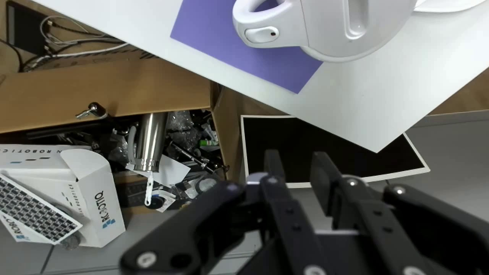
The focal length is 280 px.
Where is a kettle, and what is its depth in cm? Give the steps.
Pixel: (332, 28)
Edge pixels: (236, 31), (398, 31)
Size in the image = 398 − 236 = 162 px
Physical size ≈ 16.5 cm
Distance = focal length × physical size / size in the image = 280 × 16.5 / 162 = 28.5 cm
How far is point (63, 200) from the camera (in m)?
0.93
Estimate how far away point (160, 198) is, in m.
1.11
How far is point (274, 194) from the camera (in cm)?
11.6
